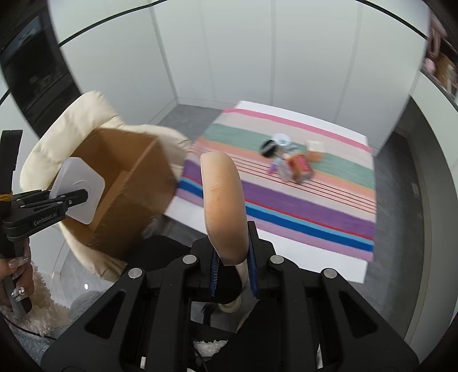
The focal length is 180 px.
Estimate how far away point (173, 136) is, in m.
0.51
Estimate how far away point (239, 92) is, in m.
1.20
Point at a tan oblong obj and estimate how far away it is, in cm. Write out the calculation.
Pixel: (223, 200)
Edges: (204, 210), (245, 206)
Size in pixels = √((245 - 204)² + (210 - 206)²) = 41 px
Physical size ≈ 1.8 cm
Distance = focal length × physical size / size in pixels = 180 × 1.8 / 41 = 7.9 cm
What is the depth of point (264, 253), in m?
0.08
